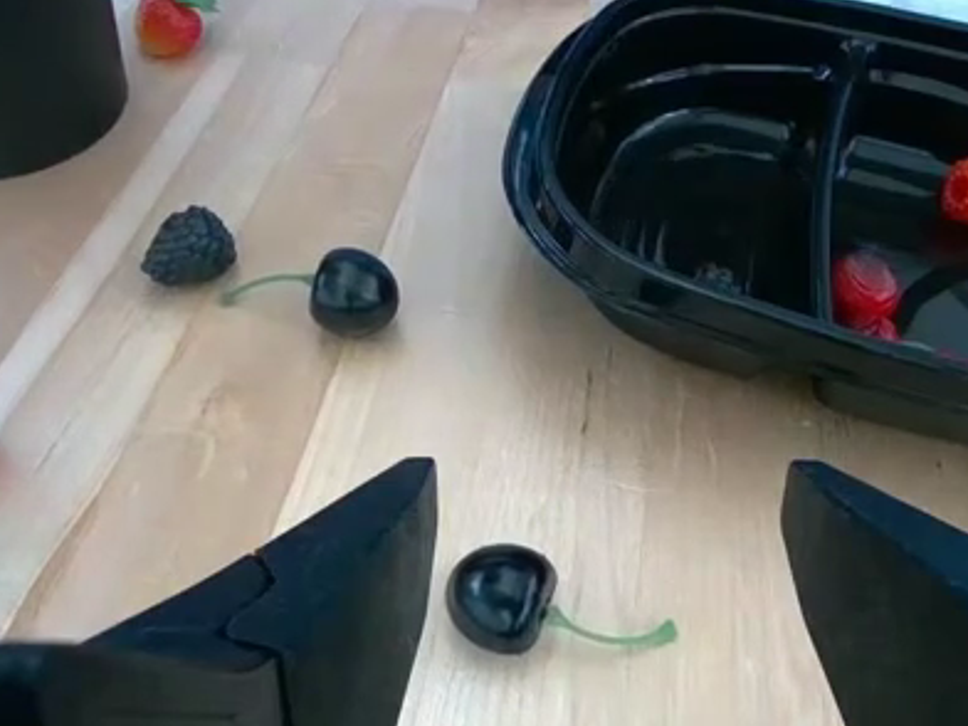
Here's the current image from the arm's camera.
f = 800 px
Is the blackberry small enough across to fit a 0.01 meters opening? (Y/N) -> N
Which is further into the scene, the dark cherry or the blackberry? Reply in plain English. -> The blackberry is the more distant one.
